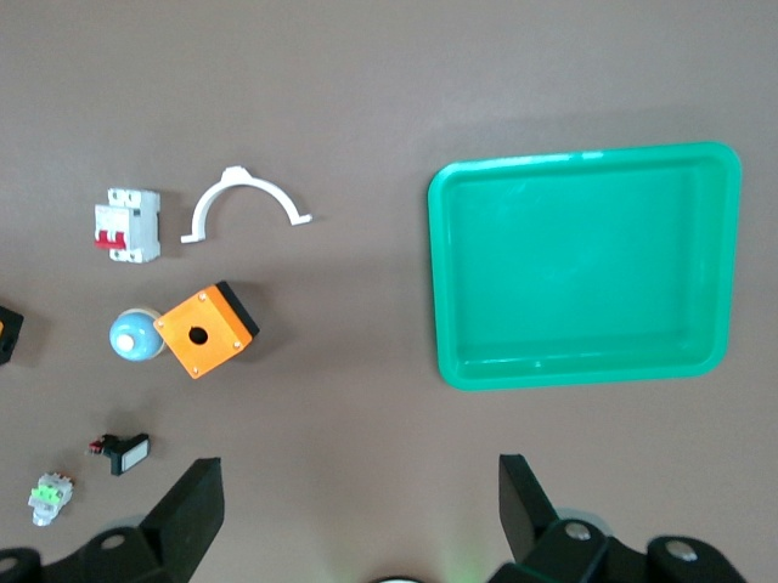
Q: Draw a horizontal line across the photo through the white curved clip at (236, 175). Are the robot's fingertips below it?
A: Yes
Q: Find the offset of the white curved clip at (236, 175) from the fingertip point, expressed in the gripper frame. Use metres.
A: Left by 0.159m, then up by 0.149m, then forward by 0.381m
